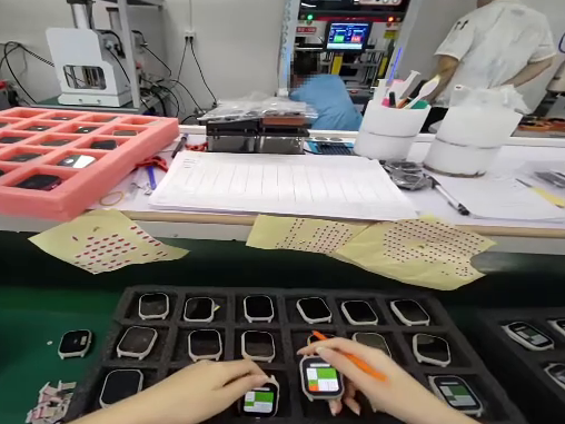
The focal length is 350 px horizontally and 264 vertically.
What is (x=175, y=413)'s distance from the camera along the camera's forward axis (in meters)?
0.25

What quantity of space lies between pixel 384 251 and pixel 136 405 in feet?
1.07

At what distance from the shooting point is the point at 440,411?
0.28m

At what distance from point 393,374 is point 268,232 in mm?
210

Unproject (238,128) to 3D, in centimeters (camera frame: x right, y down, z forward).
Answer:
(-7.1, -17.2, 56.8)

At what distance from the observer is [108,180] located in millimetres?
402

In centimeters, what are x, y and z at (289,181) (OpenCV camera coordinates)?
(0.7, -5.1, 46.8)

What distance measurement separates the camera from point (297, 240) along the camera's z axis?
408 mm

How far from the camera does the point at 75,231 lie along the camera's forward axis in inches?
15.24

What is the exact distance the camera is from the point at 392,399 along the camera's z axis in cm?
28.5

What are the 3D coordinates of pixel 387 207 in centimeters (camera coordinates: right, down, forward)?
(11.6, -0.5, 42.5)

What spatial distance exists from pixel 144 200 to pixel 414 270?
0.34 meters

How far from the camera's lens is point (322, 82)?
2215 millimetres

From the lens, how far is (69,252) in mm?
411

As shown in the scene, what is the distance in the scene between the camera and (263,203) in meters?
0.41

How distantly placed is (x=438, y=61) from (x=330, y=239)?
219.4 cm
